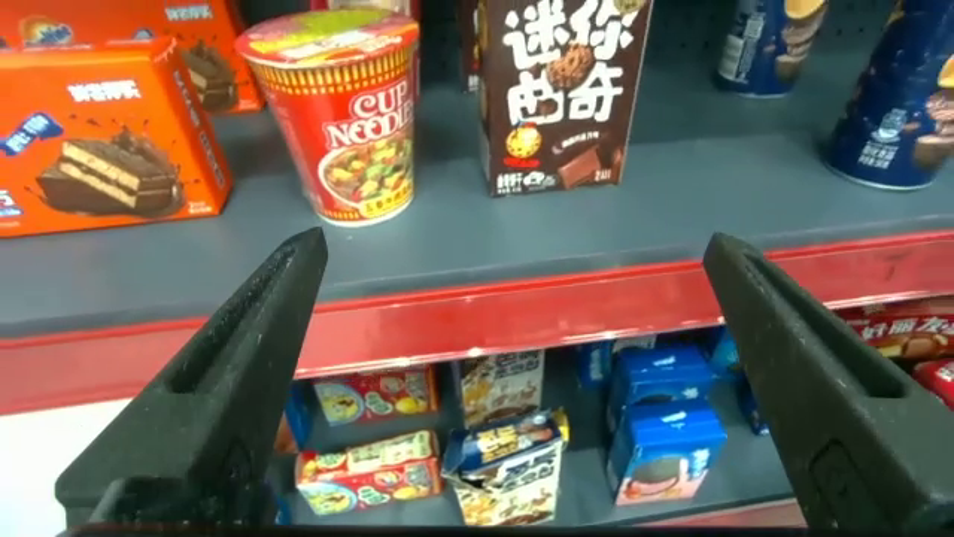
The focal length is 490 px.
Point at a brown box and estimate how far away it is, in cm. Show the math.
Pixel: (559, 90)
Opposite edges: (480, 98), (635, 98)
Span in the image = 635 − 480 = 155 px
Actual span ≈ 9.4 cm
Depth = focal length × actual span ÷ span in the image = 490 × 9.4 ÷ 155 = 29.7 cm
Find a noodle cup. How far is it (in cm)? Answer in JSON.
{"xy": [352, 112], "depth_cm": 24.0}
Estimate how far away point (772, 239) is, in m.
0.284
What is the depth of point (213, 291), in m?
0.256
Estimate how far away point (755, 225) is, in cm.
29.1
